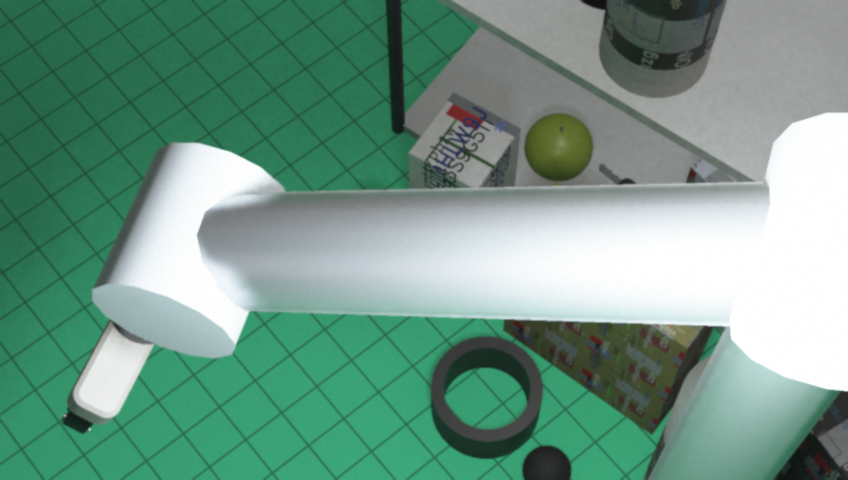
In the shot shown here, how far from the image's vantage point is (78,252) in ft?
4.597

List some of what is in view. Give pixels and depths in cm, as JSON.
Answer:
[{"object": "ball", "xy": [546, 464], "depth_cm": 126.1}]

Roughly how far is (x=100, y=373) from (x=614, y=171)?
0.688m

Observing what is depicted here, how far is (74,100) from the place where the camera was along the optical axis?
4.847 ft

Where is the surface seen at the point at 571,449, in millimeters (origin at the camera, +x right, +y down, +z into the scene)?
(131, 186, 1311)

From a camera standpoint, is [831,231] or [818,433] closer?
[831,231]

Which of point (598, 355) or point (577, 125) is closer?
point (598, 355)

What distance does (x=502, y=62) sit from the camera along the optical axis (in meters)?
1.480

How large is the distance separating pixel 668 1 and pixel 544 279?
0.478m

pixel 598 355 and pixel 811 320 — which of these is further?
pixel 598 355

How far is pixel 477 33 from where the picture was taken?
58.91 inches

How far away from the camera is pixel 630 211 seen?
2.011 feet

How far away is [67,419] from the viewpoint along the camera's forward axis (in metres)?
0.912

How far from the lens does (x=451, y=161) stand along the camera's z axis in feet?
4.010

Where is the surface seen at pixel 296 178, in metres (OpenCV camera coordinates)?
(-0.124, -0.060, 1.436)

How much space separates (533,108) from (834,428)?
1.545ft

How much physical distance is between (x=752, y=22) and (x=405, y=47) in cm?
41.9

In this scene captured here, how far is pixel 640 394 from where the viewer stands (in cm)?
126.3
